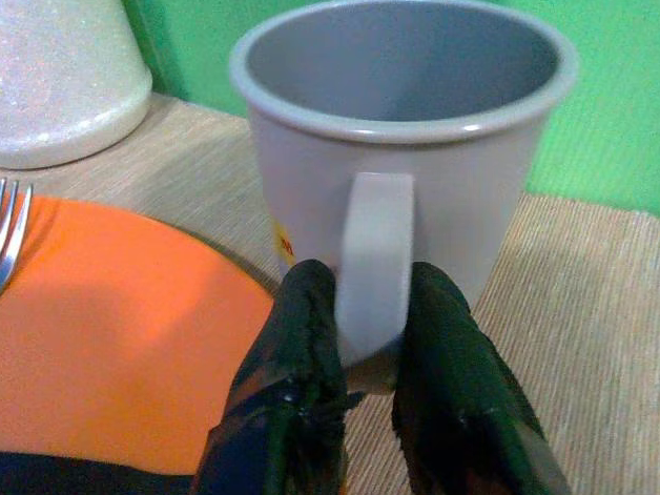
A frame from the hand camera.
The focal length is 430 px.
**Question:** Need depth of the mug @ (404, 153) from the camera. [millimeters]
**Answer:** Around 84 mm.

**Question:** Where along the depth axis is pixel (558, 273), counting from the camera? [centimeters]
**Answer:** Close to 17.0 cm.

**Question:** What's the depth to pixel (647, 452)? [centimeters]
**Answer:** Approximately 12.4 cm.

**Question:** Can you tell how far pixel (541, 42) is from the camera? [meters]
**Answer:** Estimated at 0.124 m.

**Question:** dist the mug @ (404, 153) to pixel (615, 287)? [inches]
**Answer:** 5.1 in or so.

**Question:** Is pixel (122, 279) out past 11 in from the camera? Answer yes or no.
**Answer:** no

